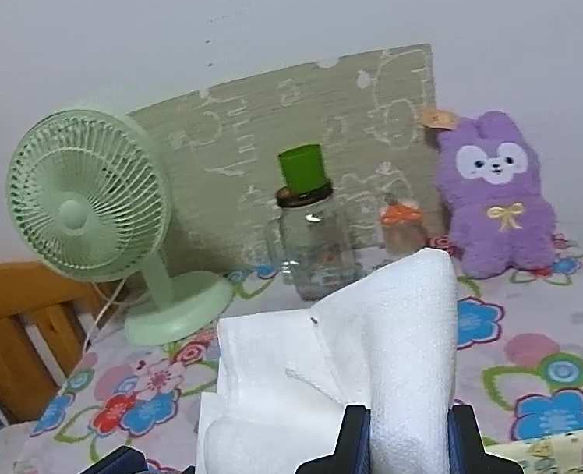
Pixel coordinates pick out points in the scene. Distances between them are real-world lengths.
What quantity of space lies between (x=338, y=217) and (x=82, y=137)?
1.046 feet

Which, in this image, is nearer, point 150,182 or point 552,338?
point 552,338

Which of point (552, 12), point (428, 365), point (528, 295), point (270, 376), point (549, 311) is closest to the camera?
point (428, 365)

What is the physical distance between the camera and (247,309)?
2.092ft

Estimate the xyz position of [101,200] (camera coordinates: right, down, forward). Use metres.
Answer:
(-0.212, -0.044, 0.502)

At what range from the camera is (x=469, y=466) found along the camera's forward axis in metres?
0.082

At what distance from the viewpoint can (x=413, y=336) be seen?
0.396 ft

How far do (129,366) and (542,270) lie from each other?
53.6 cm

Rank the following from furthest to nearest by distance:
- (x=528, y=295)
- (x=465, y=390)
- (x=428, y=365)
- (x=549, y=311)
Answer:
(x=528, y=295)
(x=549, y=311)
(x=465, y=390)
(x=428, y=365)

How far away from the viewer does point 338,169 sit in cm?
68.4

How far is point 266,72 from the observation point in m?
0.647

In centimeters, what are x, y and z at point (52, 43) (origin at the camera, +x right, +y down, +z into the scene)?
(-40.2, -31.6, 66.7)

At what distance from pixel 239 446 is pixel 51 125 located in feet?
1.556

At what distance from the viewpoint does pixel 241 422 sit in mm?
134

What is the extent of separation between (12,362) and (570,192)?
1.128 metres

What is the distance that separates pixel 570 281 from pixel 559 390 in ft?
0.615

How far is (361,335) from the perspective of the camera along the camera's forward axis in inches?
5.26

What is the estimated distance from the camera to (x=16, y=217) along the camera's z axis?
535mm

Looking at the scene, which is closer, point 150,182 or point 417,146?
point 150,182

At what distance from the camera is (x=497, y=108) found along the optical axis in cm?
60.9

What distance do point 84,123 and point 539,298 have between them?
537 millimetres

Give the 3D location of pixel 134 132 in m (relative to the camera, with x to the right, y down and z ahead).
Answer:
(-0.174, -0.115, 0.497)

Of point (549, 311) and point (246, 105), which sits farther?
point (246, 105)
